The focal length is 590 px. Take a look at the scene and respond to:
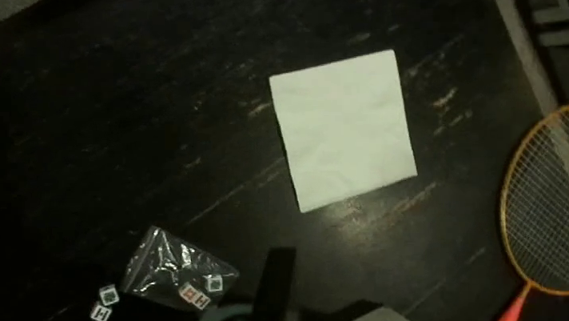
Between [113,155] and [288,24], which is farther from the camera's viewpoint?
[288,24]

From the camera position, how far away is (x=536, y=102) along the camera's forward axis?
2.646 ft

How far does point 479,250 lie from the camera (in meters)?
0.807

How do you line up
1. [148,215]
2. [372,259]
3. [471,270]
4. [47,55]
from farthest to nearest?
[471,270], [372,259], [148,215], [47,55]

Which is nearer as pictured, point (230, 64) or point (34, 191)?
point (34, 191)

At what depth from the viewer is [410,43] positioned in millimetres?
737

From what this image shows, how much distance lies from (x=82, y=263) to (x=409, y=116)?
0.423 metres

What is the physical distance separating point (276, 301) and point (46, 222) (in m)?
0.558

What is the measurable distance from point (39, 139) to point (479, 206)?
55.4 centimetres

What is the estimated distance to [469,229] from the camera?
79.7cm

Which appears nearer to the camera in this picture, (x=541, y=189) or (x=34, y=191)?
(x=34, y=191)

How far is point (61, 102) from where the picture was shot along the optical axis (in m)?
0.625

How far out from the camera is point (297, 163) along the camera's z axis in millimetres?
708

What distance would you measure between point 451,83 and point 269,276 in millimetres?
674

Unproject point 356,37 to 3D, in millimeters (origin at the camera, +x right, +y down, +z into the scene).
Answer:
(89, -149, 715)

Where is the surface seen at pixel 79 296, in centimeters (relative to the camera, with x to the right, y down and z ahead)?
(-21.7, 14.6, 64.7)

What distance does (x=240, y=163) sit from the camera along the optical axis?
687 millimetres

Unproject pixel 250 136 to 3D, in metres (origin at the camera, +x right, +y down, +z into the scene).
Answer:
(-0.038, -0.027, 0.688)

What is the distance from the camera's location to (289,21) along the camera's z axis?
68.8cm

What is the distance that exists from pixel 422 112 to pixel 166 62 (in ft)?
1.058

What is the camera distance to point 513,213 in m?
0.813

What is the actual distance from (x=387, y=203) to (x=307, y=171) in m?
0.120

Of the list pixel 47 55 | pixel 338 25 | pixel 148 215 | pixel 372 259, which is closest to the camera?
pixel 47 55
